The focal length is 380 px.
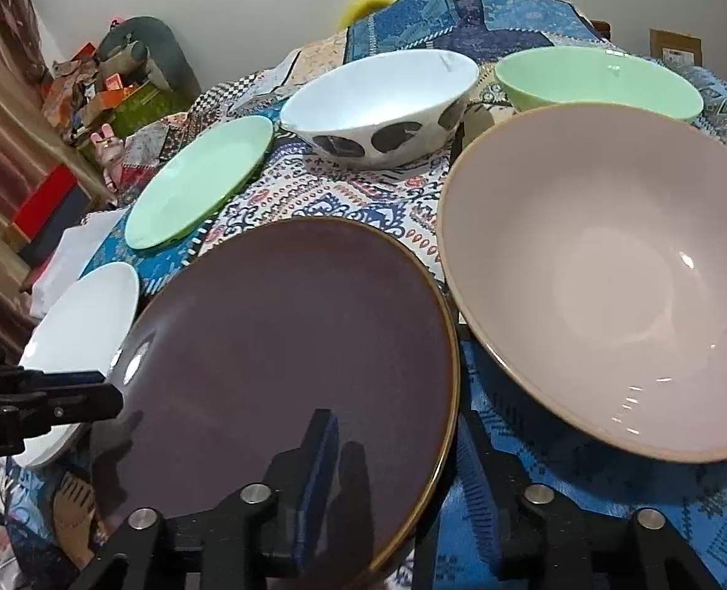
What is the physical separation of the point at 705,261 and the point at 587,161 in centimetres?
7.2

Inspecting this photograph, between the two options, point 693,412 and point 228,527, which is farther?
point 693,412

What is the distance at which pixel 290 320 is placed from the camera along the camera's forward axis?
0.561 feet

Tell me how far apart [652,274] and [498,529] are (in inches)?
5.39

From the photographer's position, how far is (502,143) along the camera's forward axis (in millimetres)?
146

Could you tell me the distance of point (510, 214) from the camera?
0.15 meters

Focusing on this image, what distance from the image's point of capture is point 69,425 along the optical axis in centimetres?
18.7

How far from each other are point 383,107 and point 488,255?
0.22 metres

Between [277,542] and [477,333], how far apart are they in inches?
2.75

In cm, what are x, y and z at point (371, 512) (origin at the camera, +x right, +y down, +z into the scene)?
(0.2, 6.5, 10.1)

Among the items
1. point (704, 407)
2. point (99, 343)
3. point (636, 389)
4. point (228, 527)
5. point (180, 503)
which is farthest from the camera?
point (99, 343)

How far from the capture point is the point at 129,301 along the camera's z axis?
0.25 meters

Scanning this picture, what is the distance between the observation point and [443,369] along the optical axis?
11.8 centimetres

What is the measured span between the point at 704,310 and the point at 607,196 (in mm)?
69

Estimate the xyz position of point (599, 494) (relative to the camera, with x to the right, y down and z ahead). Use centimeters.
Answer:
(7.7, 6.4, 9.5)

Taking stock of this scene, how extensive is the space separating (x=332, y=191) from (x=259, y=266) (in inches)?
2.80

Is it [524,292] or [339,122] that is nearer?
[524,292]

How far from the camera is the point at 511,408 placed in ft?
0.41

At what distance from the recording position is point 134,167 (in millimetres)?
918

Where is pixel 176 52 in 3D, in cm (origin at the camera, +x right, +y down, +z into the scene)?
(-86.4, -111.7, 132.7)

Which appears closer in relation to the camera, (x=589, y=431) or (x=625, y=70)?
(x=589, y=431)

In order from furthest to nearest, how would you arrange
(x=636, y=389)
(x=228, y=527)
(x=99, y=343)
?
1. (x=99, y=343)
2. (x=636, y=389)
3. (x=228, y=527)

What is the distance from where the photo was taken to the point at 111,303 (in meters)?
0.27
